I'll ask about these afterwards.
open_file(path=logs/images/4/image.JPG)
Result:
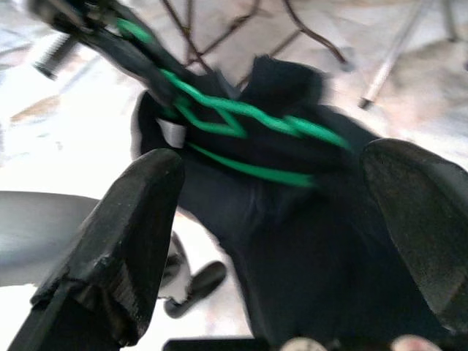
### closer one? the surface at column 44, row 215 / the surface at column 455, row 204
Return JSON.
{"estimate": "surface at column 455, row 204"}

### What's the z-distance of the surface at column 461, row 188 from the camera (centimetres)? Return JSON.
{"estimate_cm": 6.5}

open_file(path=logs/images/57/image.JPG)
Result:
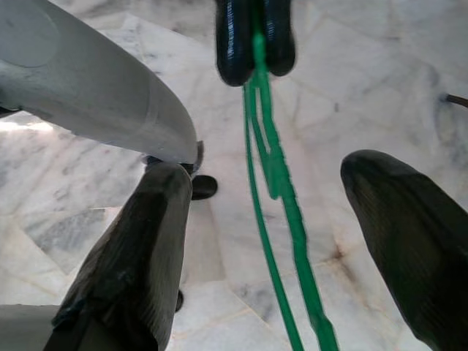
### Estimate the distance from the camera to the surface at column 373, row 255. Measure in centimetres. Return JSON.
{"estimate_cm": 8.5}

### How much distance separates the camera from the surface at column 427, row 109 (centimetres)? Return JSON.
{"estimate_cm": 95.1}

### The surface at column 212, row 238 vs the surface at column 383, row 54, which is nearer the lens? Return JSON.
{"estimate": "surface at column 212, row 238"}

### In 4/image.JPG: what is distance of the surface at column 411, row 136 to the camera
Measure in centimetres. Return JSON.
{"estimate_cm": 85.2}

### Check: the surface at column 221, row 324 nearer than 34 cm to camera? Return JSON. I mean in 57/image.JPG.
{"estimate": false}

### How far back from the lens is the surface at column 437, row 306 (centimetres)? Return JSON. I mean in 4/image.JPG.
{"estimate_cm": 7.2}

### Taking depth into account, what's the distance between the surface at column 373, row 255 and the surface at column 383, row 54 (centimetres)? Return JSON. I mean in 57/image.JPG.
{"estimate_cm": 112.5}

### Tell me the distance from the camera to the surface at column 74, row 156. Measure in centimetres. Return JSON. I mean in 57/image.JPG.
{"estimate_cm": 86.4}

